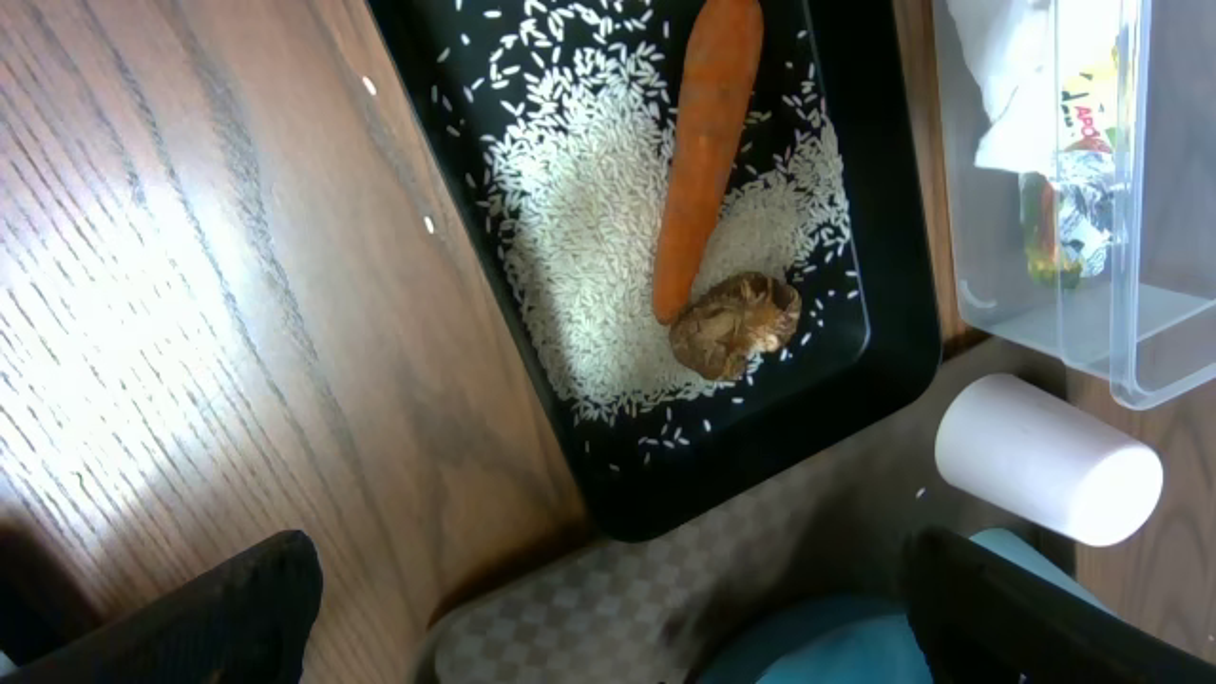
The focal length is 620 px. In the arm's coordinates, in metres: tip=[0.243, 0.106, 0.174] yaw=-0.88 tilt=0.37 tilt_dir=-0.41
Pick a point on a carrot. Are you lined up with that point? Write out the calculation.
Carrot: at (728, 29)
Spot straight below the gripper: (469, 303)
Gap right in the image ≈ 0.100 m
Gap up in the image ≈ 0.108 m
Image right, in the arm's axes = (cos(yaw), sin(yaw)) = (cos(-0.88), sin(-0.88)) = (0.637, -0.771)
Image up, in the arm's axes = (-sin(yaw), cos(yaw)) = (0.771, 0.637)
Move = gap right × image right + gap up × image up = 0.100 × (0.637, -0.771) + 0.108 × (0.771, 0.637) = (0.147, -0.008) m
New position = tip + move = (0.243, 0.106) + (0.147, -0.008) = (0.390, 0.098) m
Distance to move = √(0.147² + (-0.008)²) = 0.147 m
Lined up (within 0.02 m)? 0.147 ≥ 0.02, so no
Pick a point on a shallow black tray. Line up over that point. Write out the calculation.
Shallow black tray: at (821, 392)
Spot straight below the gripper: (469, 303)
Gap right in the image ≈ 0.179 m
Gap up in the image ≈ -0.057 m
Image right, in the arm's axes = (cos(yaw), sin(yaw)) = (cos(-0.88), sin(-0.88)) = (0.637, -0.771)
Image up, in the arm's axes = (-sin(yaw), cos(yaw)) = (0.771, 0.637)
Move = gap right × image right + gap up × image up = 0.179 × (0.637, -0.771) + (-0.057) × (0.771, 0.637) = (0.070, -0.174) m
New position = tip + move = (0.243, 0.106) + (0.070, -0.174) = (0.313, -0.068) m
Distance to move = √(0.070² + (-0.174)²) = 0.188 m
Lined up to begin with (within 0.02 m)? 0.188 ≥ 0.02, so no
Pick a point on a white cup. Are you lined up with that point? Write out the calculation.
White cup: at (1032, 455)
Spot straight below the gripper: (469, 303)
Gap right in the image ≈ 0.279 m
Gap up in the image ≈ -0.086 m
Image right, in the arm's axes = (cos(yaw), sin(yaw)) = (cos(-0.88), sin(-0.88)) = (0.637, -0.771)
Image up, in the arm's axes = (-sin(yaw), cos(yaw)) = (0.771, 0.637)
Move = gap right × image right + gap up × image up = 0.279 × (0.637, -0.771) + (-0.086) × (0.771, 0.637) = (0.111, -0.270) m
New position = tip + move = (0.243, 0.106) + (0.111, -0.270) = (0.354, -0.164) m
Distance to move = √(0.111² + (-0.270)²) = 0.292 m
Lined up (within 0.02 m)? 0.292 ≥ 0.02, so no
